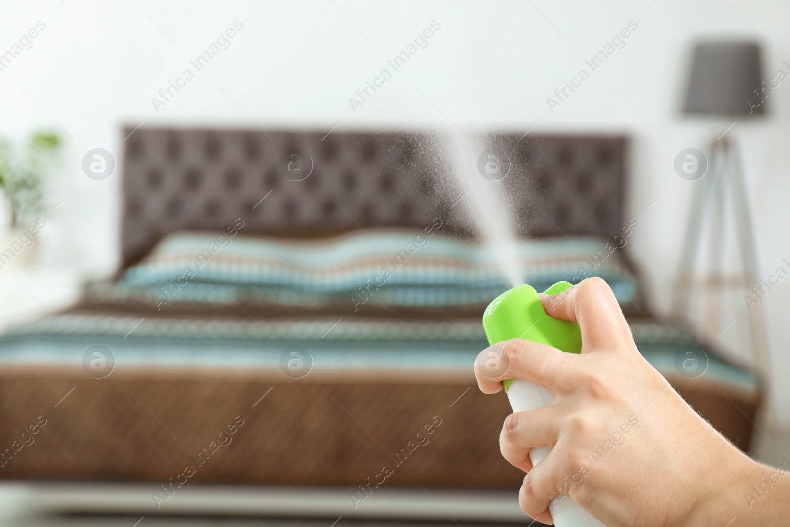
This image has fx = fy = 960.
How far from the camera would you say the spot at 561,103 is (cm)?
about 383.9 cm
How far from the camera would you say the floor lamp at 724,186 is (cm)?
about 380.2 cm
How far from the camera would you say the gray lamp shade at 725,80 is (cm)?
about 354.8 cm
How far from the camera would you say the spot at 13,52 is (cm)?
about 384.8 cm
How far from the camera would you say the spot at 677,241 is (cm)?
about 395.6 cm
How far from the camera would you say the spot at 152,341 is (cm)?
about 279.1 cm
